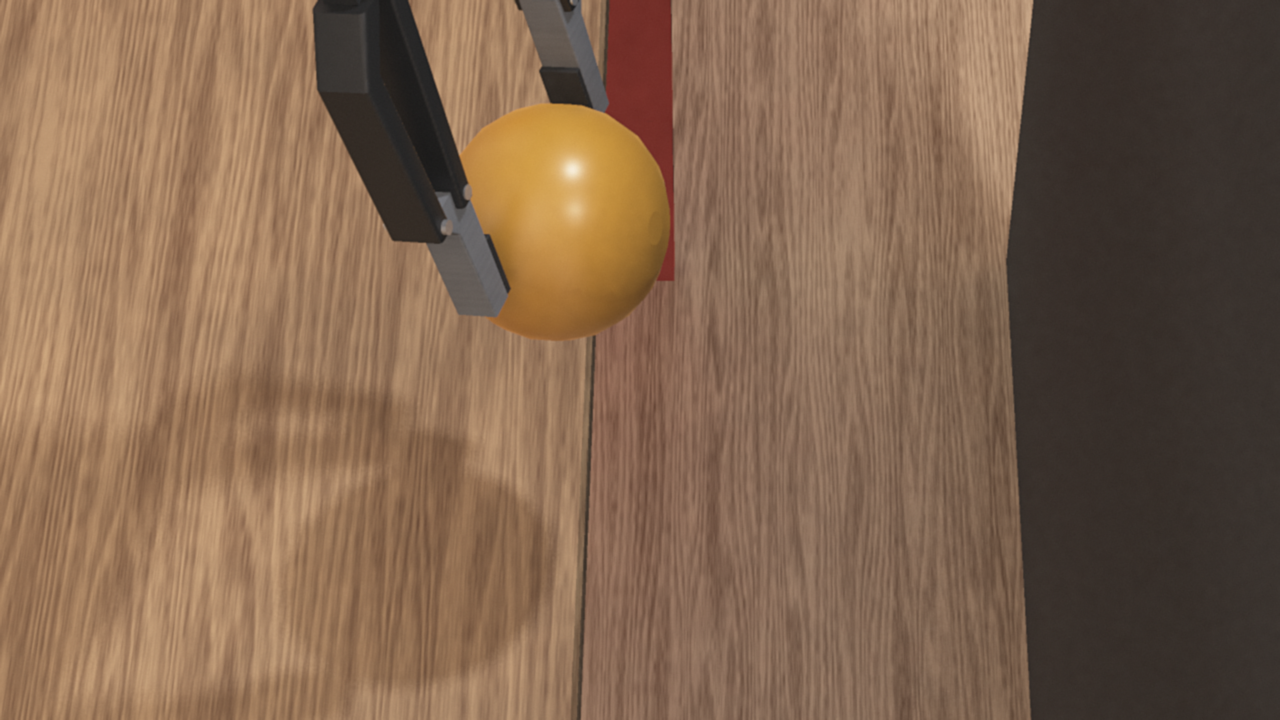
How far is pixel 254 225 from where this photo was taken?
126.8cm

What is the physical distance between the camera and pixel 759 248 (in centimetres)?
232.9

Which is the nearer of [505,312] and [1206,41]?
[505,312]

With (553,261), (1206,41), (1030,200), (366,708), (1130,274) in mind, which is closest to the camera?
(553,261)

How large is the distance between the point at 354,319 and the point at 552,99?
7.15 inches

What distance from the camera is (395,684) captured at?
1144mm

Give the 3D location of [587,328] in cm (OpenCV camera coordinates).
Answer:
(-1.6, -1.0, 106.2)

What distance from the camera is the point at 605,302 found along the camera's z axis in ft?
3.454

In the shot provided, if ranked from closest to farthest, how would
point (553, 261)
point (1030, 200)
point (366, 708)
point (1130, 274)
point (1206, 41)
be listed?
point (553, 261)
point (366, 708)
point (1206, 41)
point (1130, 274)
point (1030, 200)

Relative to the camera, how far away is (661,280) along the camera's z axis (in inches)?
91.03

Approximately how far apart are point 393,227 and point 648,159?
0.100 meters

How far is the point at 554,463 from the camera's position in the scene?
3.933ft

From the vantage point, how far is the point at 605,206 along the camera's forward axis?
1.041 m

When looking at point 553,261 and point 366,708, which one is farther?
point 366,708

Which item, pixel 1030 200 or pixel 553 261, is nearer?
pixel 553 261

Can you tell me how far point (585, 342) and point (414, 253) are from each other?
7.6cm

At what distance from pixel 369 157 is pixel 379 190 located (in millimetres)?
14

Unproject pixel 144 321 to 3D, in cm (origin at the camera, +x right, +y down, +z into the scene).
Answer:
(-17.8, -1.4, 124.1)

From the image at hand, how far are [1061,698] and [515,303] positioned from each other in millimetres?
916

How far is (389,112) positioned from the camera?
0.966 meters

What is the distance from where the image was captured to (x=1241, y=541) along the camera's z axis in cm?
123.2

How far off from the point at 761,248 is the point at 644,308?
9.4 centimetres

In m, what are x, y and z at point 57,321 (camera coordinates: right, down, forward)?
(-0.209, -0.014, 1.241)
